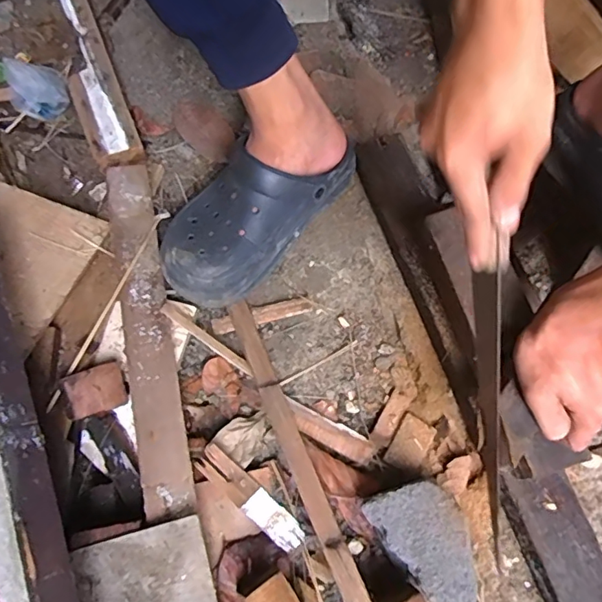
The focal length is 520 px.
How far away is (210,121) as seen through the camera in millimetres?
655

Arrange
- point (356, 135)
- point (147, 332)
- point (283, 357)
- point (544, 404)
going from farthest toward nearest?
point (356, 135)
point (283, 357)
point (147, 332)
point (544, 404)

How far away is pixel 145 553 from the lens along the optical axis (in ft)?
1.45

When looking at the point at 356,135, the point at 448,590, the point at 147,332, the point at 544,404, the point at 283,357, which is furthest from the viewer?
the point at 356,135

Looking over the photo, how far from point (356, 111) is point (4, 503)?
22.46 inches

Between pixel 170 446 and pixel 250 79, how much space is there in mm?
353

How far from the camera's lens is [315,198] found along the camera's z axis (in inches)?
22.18

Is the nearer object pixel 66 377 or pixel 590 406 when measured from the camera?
pixel 590 406

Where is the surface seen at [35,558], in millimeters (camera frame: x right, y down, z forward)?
(-193, 187, 376)

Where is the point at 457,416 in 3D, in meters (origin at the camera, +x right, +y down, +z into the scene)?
(0.171, 0.126, 0.565)

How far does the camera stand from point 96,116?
0.62 m

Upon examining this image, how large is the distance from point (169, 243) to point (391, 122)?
337 millimetres

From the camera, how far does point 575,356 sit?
0.40 meters

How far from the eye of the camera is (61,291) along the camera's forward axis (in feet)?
1.73

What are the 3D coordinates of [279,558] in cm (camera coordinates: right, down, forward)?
(-2.1, 24.5, 49.4)

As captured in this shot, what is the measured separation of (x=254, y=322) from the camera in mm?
571

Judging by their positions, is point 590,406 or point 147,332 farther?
point 147,332

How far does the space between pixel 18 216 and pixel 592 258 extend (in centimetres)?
56.6

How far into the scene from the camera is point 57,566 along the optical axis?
1.261 feet

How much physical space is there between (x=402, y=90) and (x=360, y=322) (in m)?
0.33

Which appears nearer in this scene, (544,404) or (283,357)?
(544,404)

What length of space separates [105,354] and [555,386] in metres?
0.42

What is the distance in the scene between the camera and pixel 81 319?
53.6 cm
